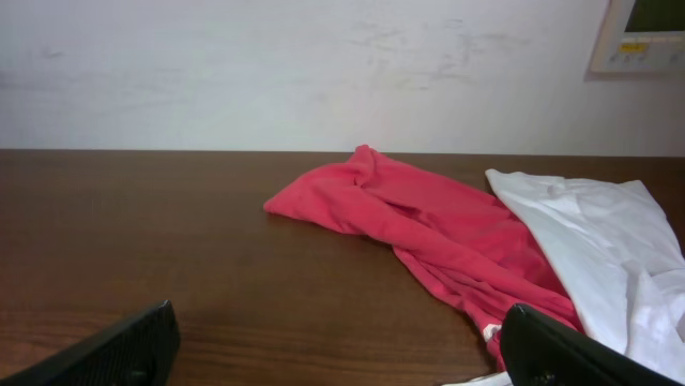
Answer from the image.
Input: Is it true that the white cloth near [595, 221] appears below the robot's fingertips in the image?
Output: No.
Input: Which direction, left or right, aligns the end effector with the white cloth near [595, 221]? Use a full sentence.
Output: Relative to the end effector, the white cloth near [595, 221] falls on the right.
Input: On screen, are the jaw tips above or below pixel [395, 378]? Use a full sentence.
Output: The jaw tips appear above pixel [395, 378] in the 2D image.
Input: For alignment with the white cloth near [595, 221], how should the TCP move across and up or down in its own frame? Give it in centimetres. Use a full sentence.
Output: To line the gripper up with the white cloth near [595, 221] in its own frame, it should move 30.6 centimetres right and 13.3 centimetres down.
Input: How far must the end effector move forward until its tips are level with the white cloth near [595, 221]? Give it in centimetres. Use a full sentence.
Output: The approach-axis offset between the TCP and the white cloth near [595, 221] is 29.2 centimetres.
